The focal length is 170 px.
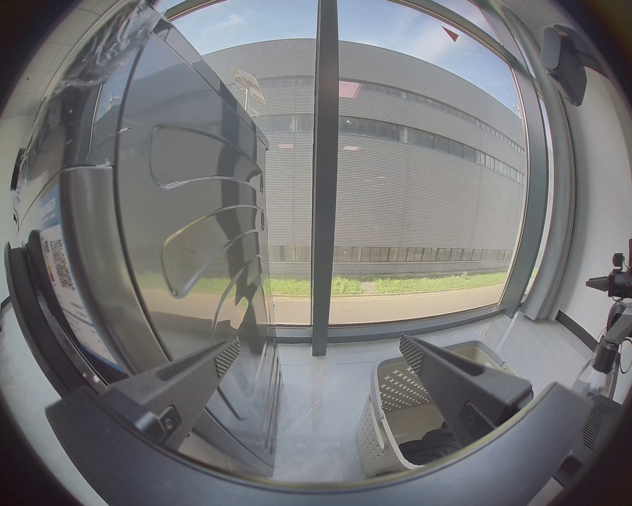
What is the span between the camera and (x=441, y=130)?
1.864 ft

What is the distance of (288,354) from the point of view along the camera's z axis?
2.366 ft

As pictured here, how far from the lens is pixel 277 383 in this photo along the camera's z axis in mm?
486

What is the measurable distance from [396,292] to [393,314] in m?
0.143

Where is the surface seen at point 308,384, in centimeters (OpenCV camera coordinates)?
(-2.5, 52.1, 57.6)

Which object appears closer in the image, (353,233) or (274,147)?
(274,147)

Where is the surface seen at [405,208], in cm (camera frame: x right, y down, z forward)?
(39.0, -19.4, 68.1)

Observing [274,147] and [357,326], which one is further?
[357,326]

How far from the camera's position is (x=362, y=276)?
77.4 cm

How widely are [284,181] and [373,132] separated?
0.409 m

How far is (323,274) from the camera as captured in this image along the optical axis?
23.55 inches

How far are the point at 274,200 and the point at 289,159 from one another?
0.167 m

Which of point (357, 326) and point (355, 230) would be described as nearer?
point (355, 230)

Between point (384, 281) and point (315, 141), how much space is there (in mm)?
669

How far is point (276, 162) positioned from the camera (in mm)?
593

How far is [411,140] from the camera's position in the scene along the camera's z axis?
0.589m

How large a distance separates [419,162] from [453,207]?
0.958 ft

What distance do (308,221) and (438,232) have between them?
2.077 feet

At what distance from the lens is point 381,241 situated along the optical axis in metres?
0.725

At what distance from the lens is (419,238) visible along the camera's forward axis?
2.385 feet

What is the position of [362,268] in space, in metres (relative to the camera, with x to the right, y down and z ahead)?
(0.213, 0.071, 0.761)
